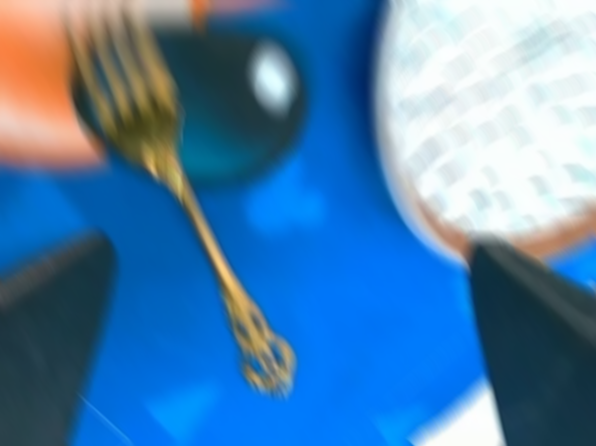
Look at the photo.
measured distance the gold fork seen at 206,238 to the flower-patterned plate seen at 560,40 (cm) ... 19.1
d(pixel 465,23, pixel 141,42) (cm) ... 13.8
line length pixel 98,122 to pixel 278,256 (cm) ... 9.9
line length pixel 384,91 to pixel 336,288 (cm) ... 10.6
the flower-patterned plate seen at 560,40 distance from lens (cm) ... 29.0
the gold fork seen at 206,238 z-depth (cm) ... 25.6
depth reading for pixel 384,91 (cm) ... 23.2
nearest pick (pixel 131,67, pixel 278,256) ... pixel 131,67
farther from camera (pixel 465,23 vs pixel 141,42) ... pixel 465,23
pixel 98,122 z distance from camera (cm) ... 21.6
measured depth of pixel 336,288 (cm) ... 29.9
